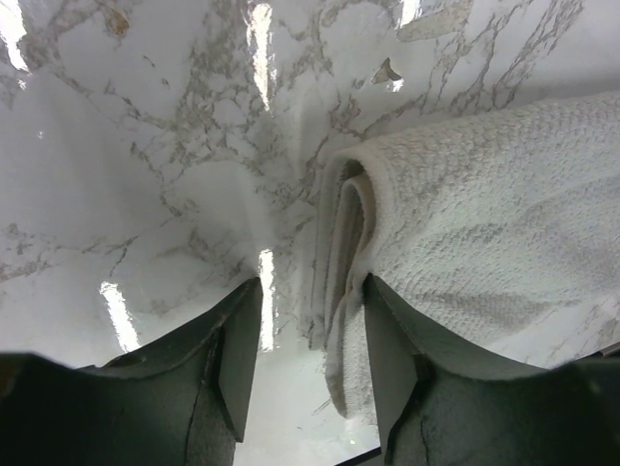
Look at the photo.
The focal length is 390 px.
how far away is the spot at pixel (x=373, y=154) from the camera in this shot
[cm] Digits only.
12.2
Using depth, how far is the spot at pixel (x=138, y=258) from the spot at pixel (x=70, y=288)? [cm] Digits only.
2.2
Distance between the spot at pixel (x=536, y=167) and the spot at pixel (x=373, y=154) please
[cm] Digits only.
7.0
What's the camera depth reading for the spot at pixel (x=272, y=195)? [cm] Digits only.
13.0
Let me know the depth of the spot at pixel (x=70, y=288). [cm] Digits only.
12.1
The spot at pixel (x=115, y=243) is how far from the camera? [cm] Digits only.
11.8
